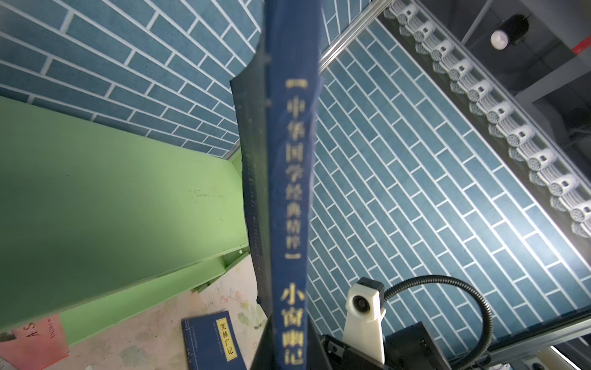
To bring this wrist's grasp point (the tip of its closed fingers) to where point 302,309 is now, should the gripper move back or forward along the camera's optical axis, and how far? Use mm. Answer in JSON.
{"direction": "back", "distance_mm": 37}

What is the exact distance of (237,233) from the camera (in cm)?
35.9

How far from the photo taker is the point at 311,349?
0.231 ft

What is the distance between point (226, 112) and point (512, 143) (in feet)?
2.761

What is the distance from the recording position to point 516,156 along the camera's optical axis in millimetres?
575

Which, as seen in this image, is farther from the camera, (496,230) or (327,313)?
(327,313)

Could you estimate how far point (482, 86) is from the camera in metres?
0.591

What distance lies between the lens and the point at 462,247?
64.0 centimetres

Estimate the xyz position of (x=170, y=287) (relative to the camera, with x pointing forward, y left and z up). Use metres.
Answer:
(0.376, 0.211, -0.143)

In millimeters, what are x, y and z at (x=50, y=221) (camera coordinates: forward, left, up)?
(166, 190, -14)

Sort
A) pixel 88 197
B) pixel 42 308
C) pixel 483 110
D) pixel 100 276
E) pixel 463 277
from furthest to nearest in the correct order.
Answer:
pixel 463 277
pixel 483 110
pixel 88 197
pixel 100 276
pixel 42 308

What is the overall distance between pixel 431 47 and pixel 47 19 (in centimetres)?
87.8

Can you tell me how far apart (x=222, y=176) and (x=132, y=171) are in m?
0.176

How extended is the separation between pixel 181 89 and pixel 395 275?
83.4 centimetres

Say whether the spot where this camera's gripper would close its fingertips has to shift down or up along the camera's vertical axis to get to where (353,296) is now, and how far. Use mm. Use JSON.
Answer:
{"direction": "down", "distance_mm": 48}

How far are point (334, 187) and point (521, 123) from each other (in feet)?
1.734

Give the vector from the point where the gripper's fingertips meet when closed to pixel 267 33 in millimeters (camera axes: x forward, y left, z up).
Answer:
(-56, 3, 80)

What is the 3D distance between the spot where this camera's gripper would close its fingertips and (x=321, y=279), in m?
0.763

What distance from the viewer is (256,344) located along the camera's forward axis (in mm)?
611

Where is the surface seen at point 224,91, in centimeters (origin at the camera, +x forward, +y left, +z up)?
(60.6, 18.5, 30.3)

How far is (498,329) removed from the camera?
62.5 centimetres

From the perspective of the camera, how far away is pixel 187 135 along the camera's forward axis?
2.178ft

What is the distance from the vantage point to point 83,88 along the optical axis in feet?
1.312

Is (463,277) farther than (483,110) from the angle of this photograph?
Yes

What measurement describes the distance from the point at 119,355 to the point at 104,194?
0.321 meters

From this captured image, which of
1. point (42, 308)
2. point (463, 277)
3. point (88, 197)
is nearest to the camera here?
point (42, 308)
